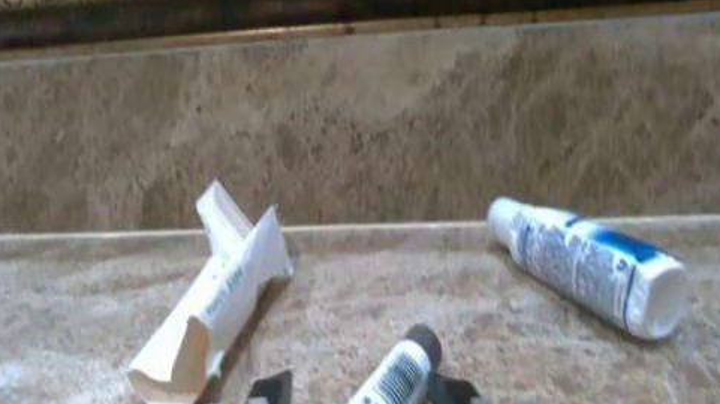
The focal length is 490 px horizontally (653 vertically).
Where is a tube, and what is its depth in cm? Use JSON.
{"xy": [612, 273], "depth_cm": 26.4}
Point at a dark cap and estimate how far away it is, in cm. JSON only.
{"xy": [419, 332], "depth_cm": 24.5}
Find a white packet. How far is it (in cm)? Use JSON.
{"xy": [180, 358], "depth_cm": 22.9}
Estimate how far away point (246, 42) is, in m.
0.402
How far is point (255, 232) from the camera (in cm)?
31.0
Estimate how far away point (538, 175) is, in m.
0.406
